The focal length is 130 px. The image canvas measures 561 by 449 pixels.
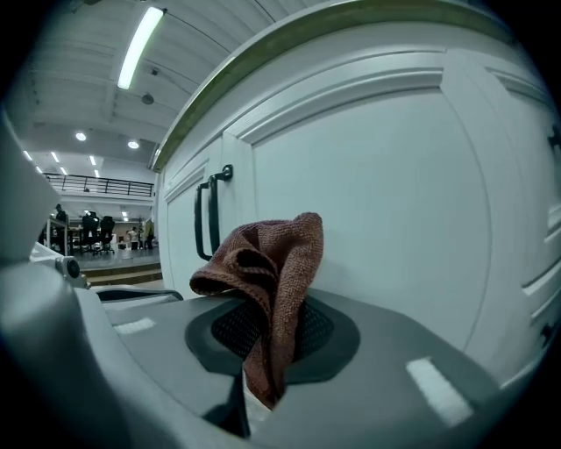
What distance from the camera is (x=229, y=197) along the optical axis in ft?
0.458

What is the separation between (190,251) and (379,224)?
0.259 m

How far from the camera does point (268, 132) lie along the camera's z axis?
0.119 meters

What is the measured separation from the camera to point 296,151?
105mm

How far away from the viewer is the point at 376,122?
2.78 inches

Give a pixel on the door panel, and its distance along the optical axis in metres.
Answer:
[386,203], 0.071 metres

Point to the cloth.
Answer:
(268, 272)

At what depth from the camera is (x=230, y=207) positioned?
0.137 metres

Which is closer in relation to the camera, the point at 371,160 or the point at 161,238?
the point at 371,160

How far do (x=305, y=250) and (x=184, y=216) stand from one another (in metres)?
0.243

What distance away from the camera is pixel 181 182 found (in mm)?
222

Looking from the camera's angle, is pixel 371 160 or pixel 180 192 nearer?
pixel 371 160

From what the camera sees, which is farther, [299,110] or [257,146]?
[257,146]

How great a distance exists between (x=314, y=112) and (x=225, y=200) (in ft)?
0.413

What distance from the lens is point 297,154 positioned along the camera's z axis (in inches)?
4.11

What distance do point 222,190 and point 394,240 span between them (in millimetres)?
169

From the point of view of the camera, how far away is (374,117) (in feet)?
0.232

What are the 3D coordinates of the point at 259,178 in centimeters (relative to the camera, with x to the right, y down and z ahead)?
(-1.8, -4.0, 12.4)

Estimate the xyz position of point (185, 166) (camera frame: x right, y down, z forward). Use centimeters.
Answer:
(-18.4, -10.7, 21.9)
